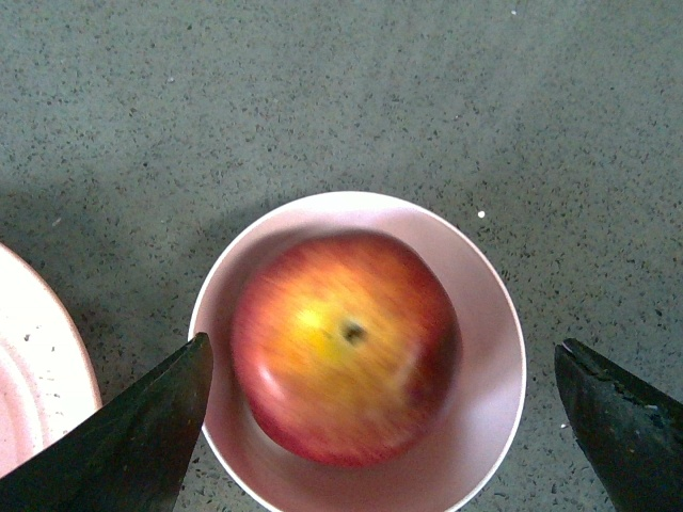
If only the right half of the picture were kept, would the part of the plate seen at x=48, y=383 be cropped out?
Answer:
yes
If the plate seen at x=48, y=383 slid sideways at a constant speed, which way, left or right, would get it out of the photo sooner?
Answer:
left
